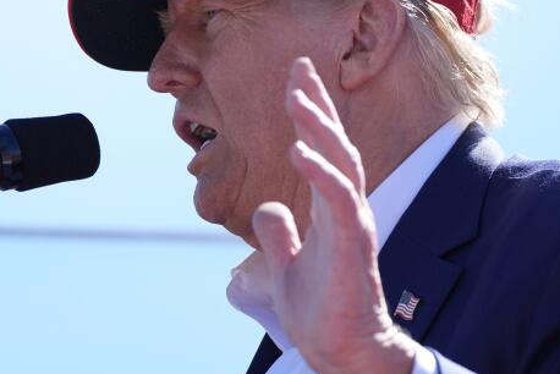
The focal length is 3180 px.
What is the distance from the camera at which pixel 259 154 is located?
6144 mm

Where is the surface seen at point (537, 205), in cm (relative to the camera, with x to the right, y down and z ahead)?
(40, 3, 488)

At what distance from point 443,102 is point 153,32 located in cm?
126

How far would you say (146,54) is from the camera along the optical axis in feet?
23.3

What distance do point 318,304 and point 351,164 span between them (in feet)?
0.54

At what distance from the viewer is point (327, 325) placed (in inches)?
132

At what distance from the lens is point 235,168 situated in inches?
244

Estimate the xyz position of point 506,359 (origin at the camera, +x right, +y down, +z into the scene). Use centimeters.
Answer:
(32, 25, 452)

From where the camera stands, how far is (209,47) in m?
6.37

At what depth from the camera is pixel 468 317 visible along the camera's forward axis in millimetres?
4702

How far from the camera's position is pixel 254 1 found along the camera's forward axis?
246 inches

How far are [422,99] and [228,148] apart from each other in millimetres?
452

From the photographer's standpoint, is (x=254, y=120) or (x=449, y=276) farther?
(x=254, y=120)

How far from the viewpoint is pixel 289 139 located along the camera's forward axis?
6.14m

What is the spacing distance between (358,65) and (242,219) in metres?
0.43

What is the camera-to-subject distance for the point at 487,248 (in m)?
4.99

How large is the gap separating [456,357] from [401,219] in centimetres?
74

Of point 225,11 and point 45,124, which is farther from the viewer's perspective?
point 225,11

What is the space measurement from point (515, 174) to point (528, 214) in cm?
47

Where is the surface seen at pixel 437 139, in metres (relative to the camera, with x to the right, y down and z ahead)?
(0.29, -0.09, 5.78)

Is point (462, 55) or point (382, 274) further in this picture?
point (462, 55)
